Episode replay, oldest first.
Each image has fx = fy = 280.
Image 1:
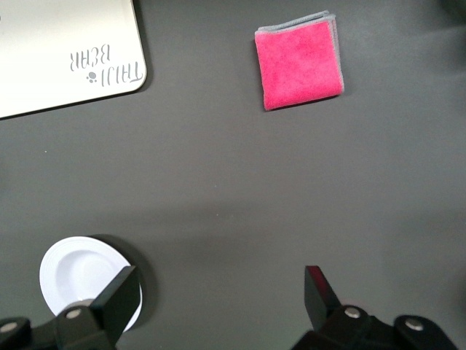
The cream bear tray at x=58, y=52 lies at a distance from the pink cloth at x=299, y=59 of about 420 millimetres.
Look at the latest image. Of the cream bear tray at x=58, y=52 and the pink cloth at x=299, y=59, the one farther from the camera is the cream bear tray.
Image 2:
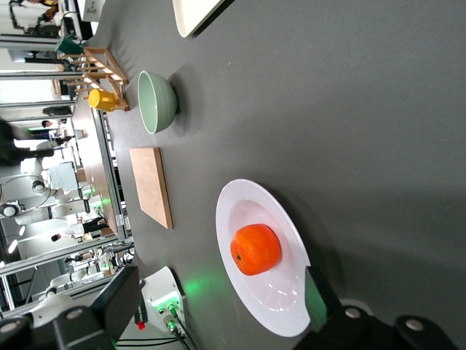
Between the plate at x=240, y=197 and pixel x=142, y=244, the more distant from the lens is pixel x=142, y=244.
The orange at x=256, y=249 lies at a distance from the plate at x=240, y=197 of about 80 millimetres.
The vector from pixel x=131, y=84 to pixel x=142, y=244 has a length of 716 millimetres.
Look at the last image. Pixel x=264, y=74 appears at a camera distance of 355 millimetres.
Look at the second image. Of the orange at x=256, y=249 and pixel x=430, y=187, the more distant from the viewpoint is the orange at x=256, y=249.
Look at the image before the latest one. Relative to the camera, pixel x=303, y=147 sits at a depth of 462 millimetres.
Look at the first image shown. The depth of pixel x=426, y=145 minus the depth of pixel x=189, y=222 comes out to -89 millimetres.
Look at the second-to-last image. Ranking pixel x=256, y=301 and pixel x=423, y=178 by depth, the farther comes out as pixel x=256, y=301.
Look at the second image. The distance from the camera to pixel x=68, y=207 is 2542 millimetres.
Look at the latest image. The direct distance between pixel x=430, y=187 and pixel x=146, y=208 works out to 935 millimetres.
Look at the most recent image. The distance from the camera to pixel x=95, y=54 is 1142 millimetres.
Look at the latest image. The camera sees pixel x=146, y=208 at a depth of 1015 millimetres.
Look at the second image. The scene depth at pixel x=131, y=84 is 897 millimetres.
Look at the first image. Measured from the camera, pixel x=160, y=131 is 495 millimetres away.
